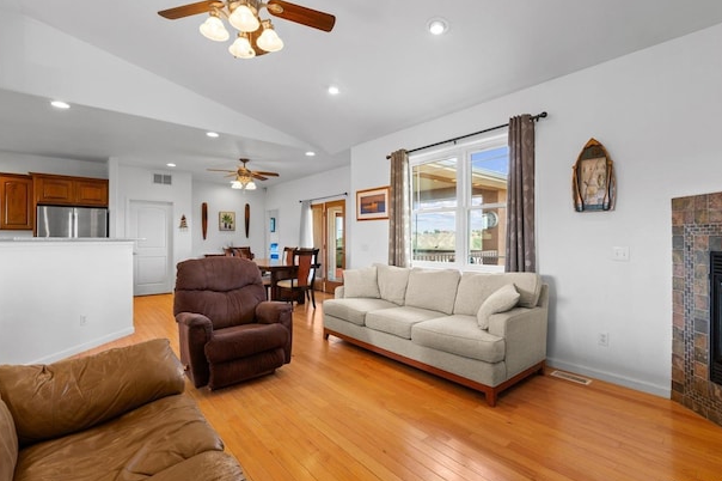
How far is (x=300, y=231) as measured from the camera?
25.9ft

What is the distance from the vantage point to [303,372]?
3.03 m

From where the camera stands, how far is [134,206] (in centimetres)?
677

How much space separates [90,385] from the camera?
4.59ft

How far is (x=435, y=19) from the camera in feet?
8.82

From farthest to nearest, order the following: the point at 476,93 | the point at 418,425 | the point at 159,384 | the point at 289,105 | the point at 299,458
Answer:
the point at 289,105 → the point at 476,93 → the point at 418,425 → the point at 299,458 → the point at 159,384

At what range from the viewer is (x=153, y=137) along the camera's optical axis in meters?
4.89

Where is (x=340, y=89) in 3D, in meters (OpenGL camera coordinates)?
(-0.25, 1.76, -3.86)

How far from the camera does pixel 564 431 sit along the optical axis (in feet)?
6.95

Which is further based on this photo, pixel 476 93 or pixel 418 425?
pixel 476 93

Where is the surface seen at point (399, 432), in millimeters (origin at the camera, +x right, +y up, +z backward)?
(249, -1232, -2108)

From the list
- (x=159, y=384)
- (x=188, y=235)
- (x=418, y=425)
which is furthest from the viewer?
(x=188, y=235)

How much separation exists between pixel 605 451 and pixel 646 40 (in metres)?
2.95

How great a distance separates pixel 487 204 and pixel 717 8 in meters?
2.13

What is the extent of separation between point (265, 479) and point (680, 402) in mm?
2935

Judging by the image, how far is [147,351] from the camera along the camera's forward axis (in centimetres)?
161

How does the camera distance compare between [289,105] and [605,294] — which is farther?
[289,105]

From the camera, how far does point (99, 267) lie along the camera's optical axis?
378 centimetres

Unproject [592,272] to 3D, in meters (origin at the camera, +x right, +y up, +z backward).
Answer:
(2.05, -0.28, -2.94)

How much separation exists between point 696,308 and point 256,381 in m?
3.42

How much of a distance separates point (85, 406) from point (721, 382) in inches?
142

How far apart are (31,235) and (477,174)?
743cm

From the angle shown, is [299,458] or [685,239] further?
[685,239]
